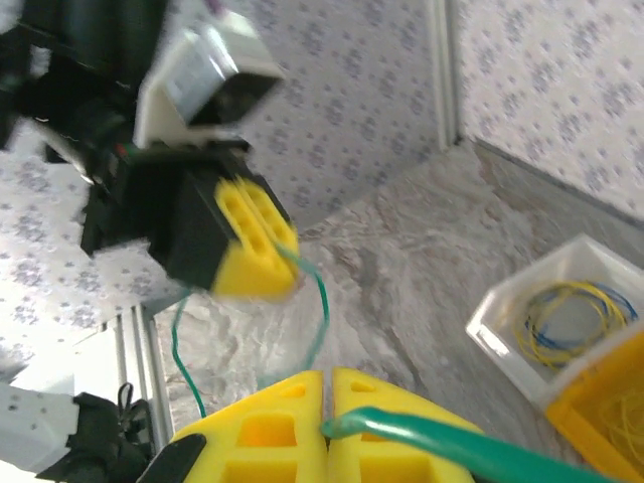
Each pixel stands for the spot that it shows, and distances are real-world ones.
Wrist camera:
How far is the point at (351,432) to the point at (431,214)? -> approximately 25.8 inches
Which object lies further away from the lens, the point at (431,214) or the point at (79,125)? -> the point at (431,214)
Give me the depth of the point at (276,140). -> approximately 27.2 inches
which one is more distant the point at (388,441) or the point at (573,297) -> the point at (573,297)
